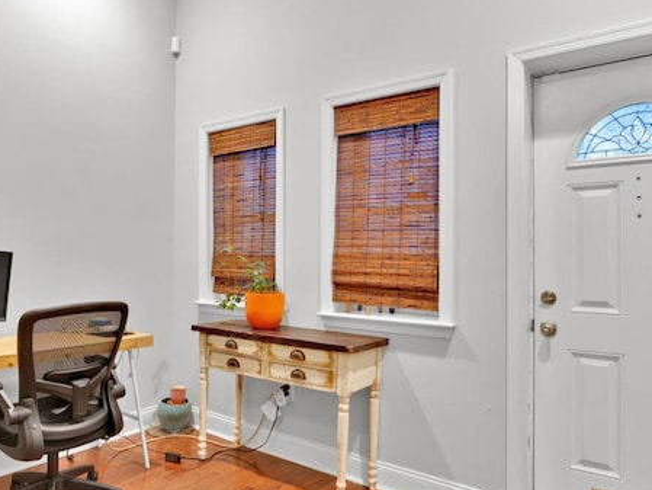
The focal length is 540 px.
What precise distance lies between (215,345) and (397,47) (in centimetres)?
193

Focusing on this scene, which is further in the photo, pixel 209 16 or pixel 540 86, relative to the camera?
pixel 209 16

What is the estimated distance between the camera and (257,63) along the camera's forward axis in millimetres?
3491

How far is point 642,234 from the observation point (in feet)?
8.09

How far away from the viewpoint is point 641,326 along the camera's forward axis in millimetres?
2459

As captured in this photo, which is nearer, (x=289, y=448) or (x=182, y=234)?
(x=289, y=448)

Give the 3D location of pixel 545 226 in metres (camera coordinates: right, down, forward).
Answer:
(1.03, -0.09, 2.67)

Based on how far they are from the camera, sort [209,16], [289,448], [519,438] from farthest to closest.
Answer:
[209,16]
[289,448]
[519,438]

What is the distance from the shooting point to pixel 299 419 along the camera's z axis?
3175 millimetres

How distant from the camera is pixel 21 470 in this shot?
2821mm

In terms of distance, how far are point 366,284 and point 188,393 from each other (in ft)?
5.44

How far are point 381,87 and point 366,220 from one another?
2.32 ft

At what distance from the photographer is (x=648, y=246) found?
8.05ft

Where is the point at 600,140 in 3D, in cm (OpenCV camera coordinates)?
(122, -46, 257)

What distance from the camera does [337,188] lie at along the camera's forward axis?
314cm

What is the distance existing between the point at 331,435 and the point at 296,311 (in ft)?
2.43

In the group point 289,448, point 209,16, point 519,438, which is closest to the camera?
point 519,438

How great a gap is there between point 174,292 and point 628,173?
2844 mm

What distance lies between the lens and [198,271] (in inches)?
147

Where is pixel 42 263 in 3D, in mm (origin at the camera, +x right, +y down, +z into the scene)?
(-1686, 110, 3039)

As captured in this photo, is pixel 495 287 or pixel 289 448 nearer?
pixel 495 287

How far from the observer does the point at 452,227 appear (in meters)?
2.72

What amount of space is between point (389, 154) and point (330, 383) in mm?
1248
